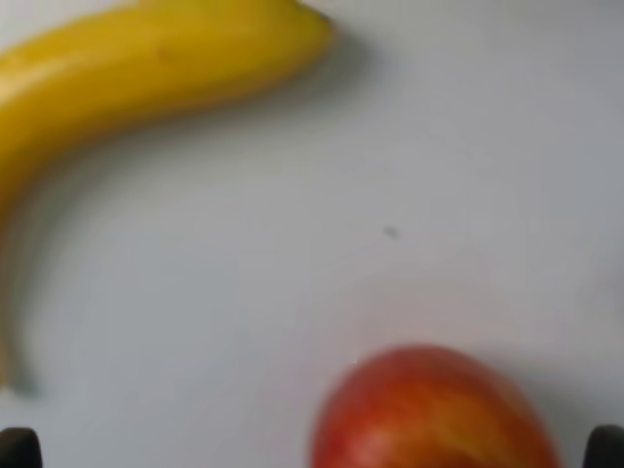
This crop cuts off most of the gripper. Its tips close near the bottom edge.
The side offset from the fingertips to the banana at [121, 67] works out to 54 mm to the left.
Looking through the camera, the banana at [121, 67] is about 214 mm away.
In the camera picture, the jaws need to travel toward the banana at [121, 67] by going up.
